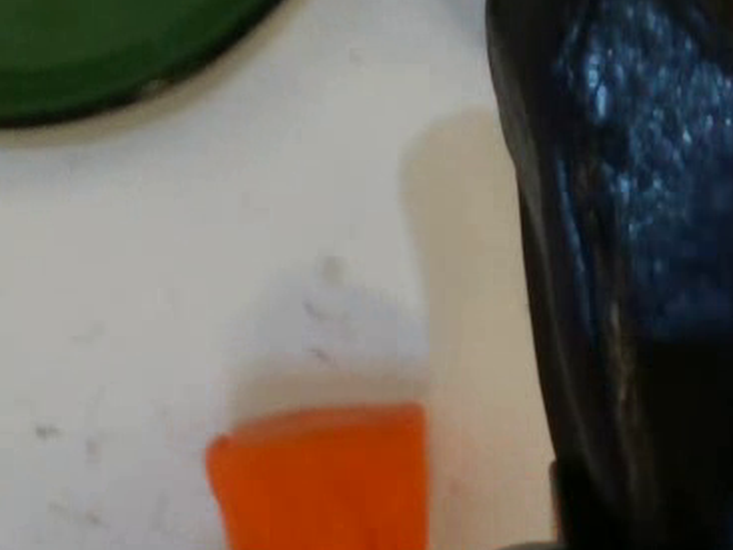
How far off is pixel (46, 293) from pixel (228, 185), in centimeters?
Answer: About 6.4 cm, straight-line.
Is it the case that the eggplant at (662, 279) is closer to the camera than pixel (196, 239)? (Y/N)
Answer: Y.
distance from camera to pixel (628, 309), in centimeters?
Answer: 15.4 cm, roughly.
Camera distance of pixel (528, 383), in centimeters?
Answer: Its depth is about 34.9 cm.
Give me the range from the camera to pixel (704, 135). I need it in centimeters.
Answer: The depth is 15.3 cm.
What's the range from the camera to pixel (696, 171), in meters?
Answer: Looks like 0.153 m.
